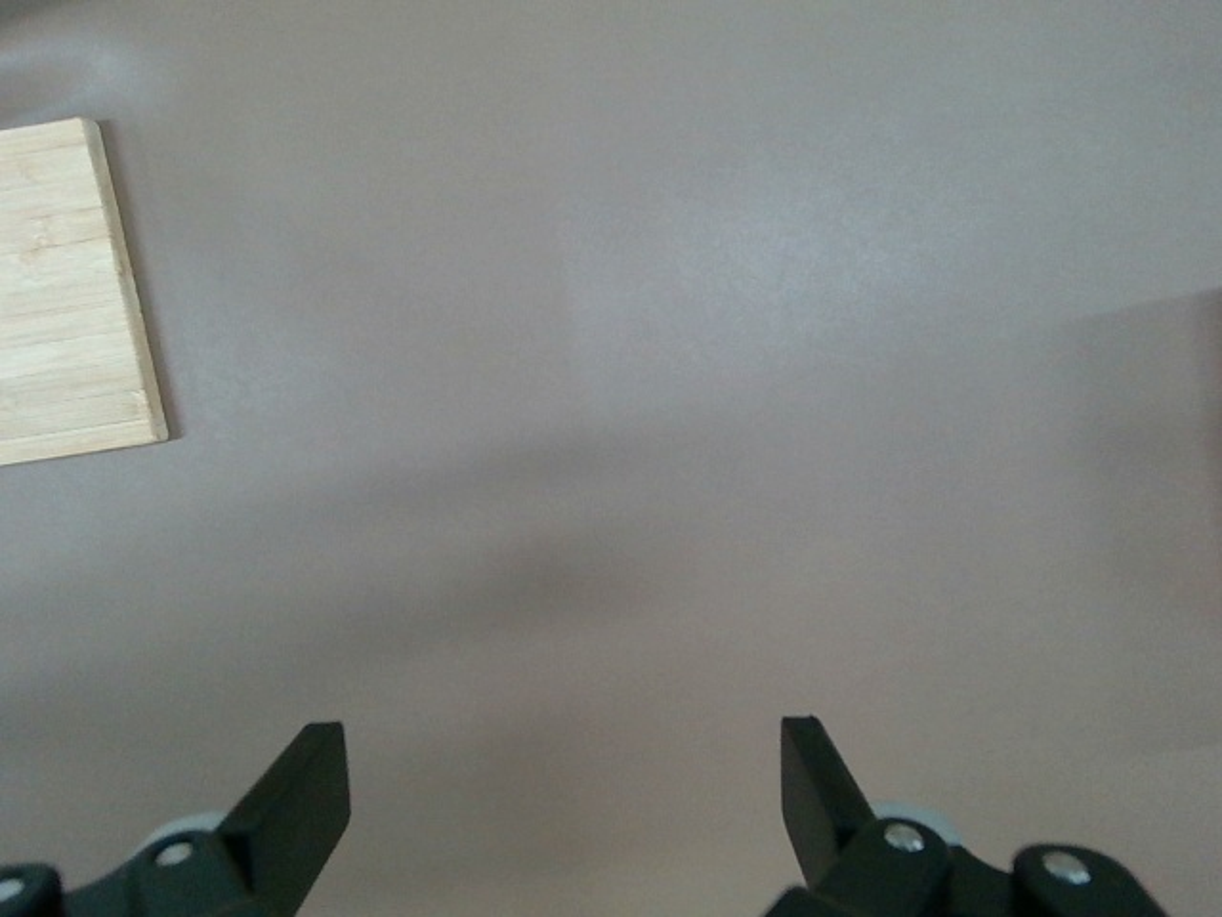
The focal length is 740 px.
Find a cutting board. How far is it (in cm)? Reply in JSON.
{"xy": [79, 383], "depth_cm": 55.5}
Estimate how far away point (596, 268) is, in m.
0.534
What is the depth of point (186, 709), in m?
0.606
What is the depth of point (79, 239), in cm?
54.0
